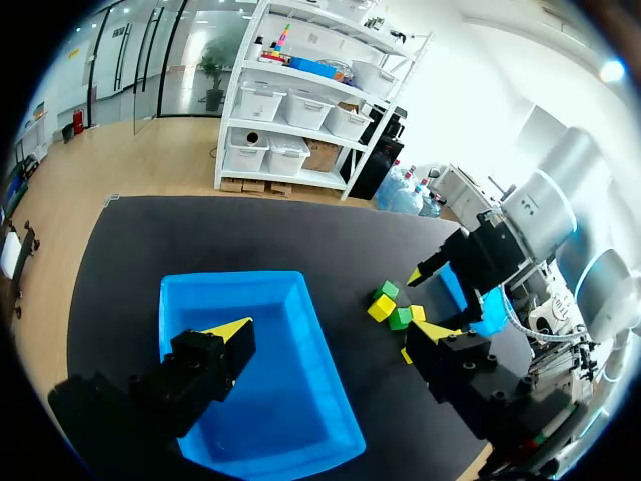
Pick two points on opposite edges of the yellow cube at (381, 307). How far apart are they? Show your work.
True size: about 4.3 cm
Endpoints: (373, 317), (391, 298)
Size in pixels = sqrt((391 - 373)^2 + (317 - 298)^2) = 26 px
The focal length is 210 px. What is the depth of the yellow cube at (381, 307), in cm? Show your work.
Depth = focal length * true size / size in pixels = 210 * 4.3 / 26 = 34.7 cm
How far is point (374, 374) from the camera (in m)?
0.265
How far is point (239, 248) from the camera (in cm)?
32.1
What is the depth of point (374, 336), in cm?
31.1
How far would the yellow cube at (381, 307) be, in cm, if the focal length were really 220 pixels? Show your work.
Depth = focal length * true size / size in pixels = 220 * 4.3 / 26 = 36.4 cm
